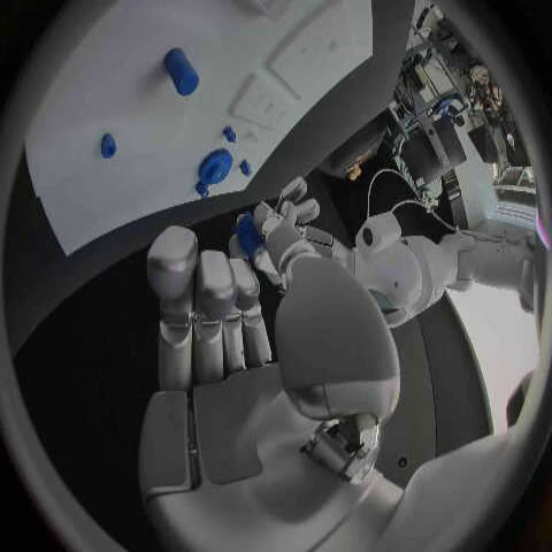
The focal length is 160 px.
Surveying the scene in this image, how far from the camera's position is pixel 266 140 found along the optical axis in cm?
24.9

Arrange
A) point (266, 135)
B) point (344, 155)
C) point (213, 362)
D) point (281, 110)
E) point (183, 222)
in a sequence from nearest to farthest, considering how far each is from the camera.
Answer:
point (213, 362)
point (281, 110)
point (266, 135)
point (183, 222)
point (344, 155)

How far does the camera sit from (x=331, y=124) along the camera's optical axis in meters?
0.33

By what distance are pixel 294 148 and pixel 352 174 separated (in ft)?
6.29

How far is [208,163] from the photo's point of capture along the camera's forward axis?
0.20 metres

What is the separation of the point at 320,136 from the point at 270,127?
0.784ft

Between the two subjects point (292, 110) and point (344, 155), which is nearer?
point (292, 110)

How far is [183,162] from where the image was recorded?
169mm

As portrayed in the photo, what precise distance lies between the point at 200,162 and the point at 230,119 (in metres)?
0.07

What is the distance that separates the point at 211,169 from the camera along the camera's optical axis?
0.21 metres

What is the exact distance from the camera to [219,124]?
0.15 metres

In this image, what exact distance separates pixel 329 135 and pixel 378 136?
1.02 m

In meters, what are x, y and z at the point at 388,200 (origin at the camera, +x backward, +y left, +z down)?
(-2.112, -2.011, -1.041)

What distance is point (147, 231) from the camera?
9.05 inches

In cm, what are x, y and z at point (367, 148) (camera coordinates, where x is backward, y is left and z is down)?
(-103.4, -84.2, -89.4)

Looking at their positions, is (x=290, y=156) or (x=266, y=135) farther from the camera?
(x=290, y=156)

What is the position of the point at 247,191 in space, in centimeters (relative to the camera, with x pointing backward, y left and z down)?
(-42.4, 6.9, -19.7)

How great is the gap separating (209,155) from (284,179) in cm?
39.8

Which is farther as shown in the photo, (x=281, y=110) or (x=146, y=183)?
(x=281, y=110)

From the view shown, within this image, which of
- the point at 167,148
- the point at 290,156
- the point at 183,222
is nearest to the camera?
the point at 167,148

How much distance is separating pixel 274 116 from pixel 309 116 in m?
0.12

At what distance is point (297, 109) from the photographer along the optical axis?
0.679ft

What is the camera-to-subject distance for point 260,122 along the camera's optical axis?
0.19m
